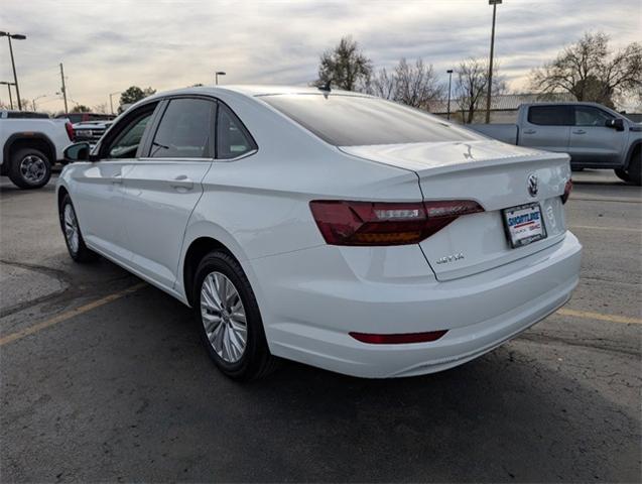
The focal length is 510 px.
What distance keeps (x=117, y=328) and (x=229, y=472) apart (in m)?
1.92

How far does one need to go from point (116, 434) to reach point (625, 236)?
6.18m

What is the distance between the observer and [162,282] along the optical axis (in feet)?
11.5

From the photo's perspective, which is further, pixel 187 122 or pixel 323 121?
pixel 187 122

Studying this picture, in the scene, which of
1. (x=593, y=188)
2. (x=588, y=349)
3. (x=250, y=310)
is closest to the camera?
(x=250, y=310)

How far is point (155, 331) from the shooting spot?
3.72m

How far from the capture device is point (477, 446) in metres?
2.41

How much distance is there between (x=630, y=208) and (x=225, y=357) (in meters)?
8.02

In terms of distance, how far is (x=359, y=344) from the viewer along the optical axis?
2178 mm

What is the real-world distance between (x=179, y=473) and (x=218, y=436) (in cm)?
29

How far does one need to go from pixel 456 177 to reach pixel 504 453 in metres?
1.29

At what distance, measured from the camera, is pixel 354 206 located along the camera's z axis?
2.14m

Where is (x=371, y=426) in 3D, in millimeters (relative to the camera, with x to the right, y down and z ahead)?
(254, 929, 2576)

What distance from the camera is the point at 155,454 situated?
2.38m

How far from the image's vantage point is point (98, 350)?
342 centimetres

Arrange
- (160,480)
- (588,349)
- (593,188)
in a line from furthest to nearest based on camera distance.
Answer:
(593,188)
(588,349)
(160,480)

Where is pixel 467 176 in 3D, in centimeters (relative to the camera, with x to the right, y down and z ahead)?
(65, -29, 227)

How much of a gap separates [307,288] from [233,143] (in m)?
1.11

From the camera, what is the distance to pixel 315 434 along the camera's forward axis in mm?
2514

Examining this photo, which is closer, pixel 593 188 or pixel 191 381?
pixel 191 381

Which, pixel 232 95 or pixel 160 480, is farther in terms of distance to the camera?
pixel 232 95

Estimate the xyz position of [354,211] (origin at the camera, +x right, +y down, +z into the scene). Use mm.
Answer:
(139, -129, 2135)

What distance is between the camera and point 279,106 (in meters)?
2.89
